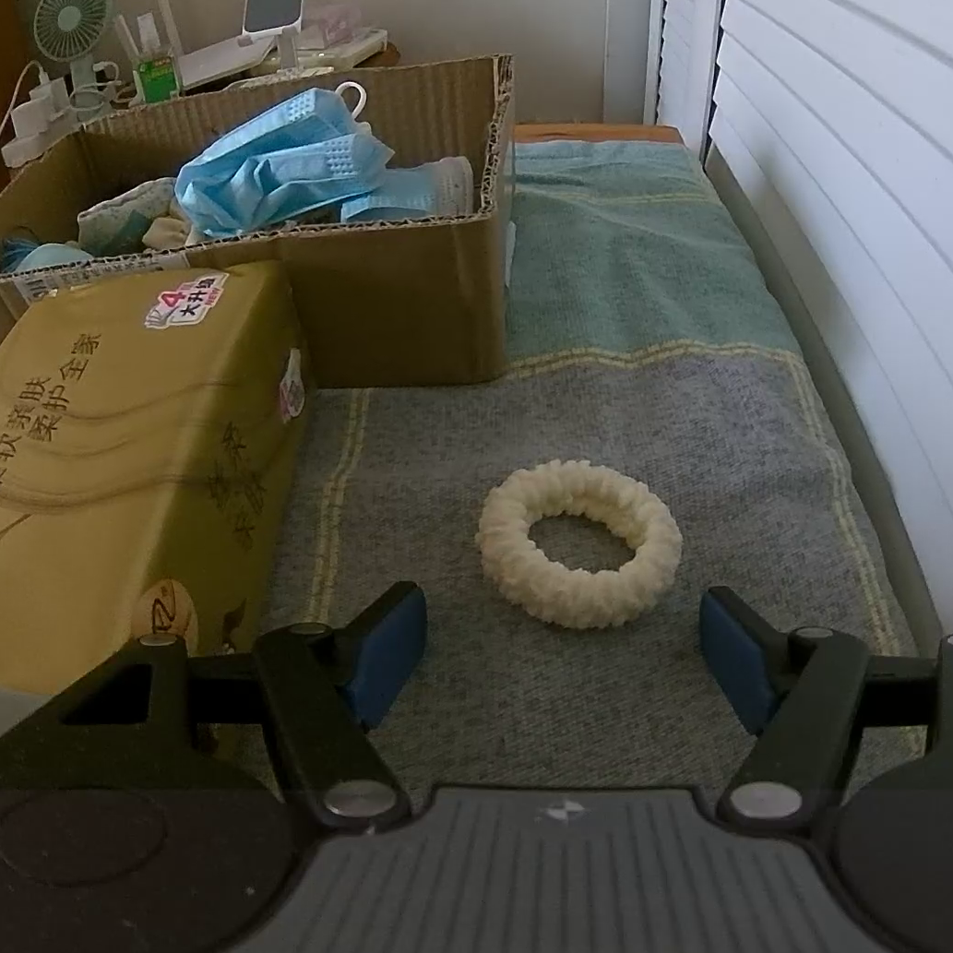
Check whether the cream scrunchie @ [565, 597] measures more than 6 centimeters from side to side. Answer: No.
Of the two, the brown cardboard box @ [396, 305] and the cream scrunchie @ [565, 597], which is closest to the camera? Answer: cream scrunchie
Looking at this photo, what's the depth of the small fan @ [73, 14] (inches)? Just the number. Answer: 19.4
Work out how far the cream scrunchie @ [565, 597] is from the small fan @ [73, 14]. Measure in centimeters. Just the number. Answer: 81.1
